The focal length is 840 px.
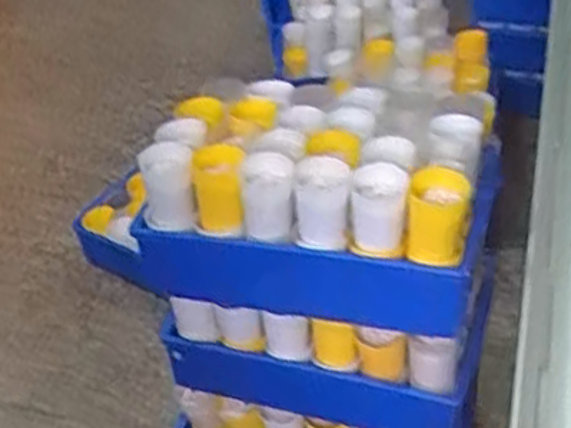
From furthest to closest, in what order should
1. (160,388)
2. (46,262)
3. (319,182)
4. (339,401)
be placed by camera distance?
(46,262) > (160,388) > (339,401) > (319,182)

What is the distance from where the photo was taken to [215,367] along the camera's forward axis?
1087 millimetres

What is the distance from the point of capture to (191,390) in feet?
3.738

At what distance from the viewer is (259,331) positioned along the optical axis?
3.351 ft

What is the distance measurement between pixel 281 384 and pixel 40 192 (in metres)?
0.930

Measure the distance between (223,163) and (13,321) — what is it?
0.771m

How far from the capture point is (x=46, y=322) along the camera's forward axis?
4.943 feet

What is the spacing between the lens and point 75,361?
1423 mm

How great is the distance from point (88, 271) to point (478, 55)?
85.3cm

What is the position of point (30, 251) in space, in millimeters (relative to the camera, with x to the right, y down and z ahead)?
(-500, 73, 1640)

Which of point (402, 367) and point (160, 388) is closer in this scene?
point (402, 367)

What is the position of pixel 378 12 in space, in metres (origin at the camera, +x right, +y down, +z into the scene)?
(0.203, -0.441, 1.837)

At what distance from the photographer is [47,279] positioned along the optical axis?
1.584 m

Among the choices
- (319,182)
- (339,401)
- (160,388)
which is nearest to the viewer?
(319,182)

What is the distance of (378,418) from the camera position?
1043 mm

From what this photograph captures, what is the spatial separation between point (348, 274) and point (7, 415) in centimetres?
73.4

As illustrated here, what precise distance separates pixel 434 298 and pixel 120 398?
0.670 m

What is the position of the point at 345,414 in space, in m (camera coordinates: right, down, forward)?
(0.076, 0.253, 1.060)

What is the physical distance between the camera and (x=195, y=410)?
3.814ft

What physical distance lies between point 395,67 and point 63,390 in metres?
0.878

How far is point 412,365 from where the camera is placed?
0.980 m

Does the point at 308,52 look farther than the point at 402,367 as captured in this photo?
Yes
